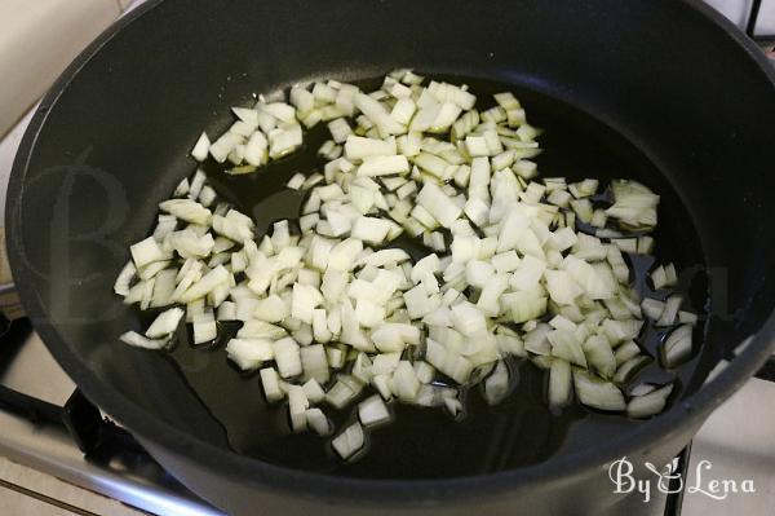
Query: So how far away from us is the white onion piece located at (559, 383) in this picture, in cm? Reply in plain English.
Result: It's roughly 36 centimetres from the lens.
